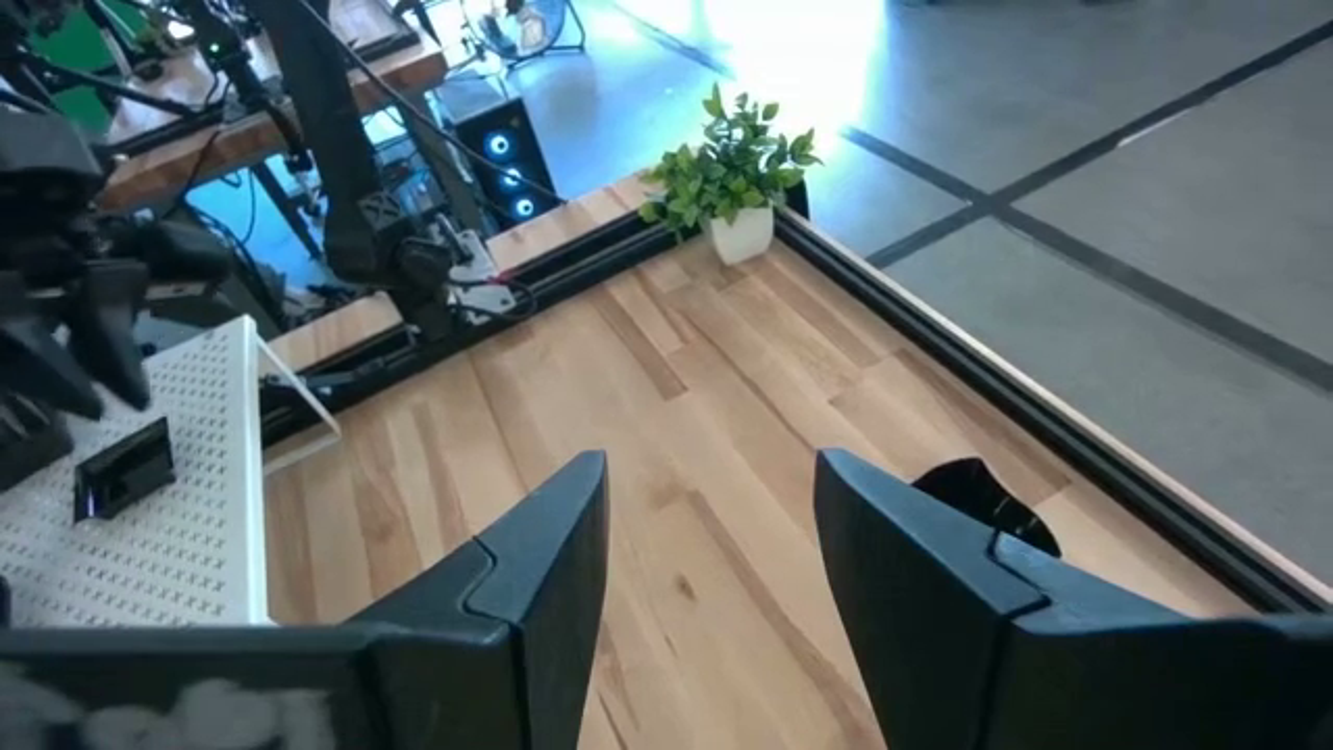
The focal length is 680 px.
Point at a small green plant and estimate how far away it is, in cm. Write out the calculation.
Location: (723, 178)
Endpoints: (687, 228), (777, 109)
Size in the image = sqrt((777 - 687)**2 + (228 - 109)**2) = 149 px
Physical size ~ 14.8 cm
Depth = focal length * physical size / size in the image = 680 * 14.8 / 149 = 67.5 cm
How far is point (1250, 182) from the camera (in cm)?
188.4
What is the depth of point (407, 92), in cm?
150.5
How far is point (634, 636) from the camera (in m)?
0.46
